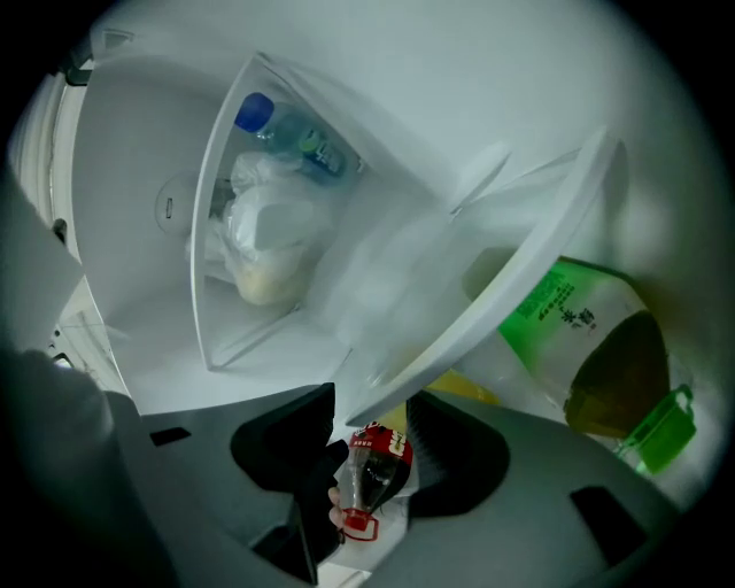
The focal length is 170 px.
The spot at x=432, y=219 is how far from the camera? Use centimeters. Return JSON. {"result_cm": 30.2}
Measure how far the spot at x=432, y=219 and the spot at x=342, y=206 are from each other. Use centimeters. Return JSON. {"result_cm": 18.5}
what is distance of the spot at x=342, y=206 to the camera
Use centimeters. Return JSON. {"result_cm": 34.1}
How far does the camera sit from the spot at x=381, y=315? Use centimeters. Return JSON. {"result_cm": 40.2}
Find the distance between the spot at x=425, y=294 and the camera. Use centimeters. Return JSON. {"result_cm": 34.9}
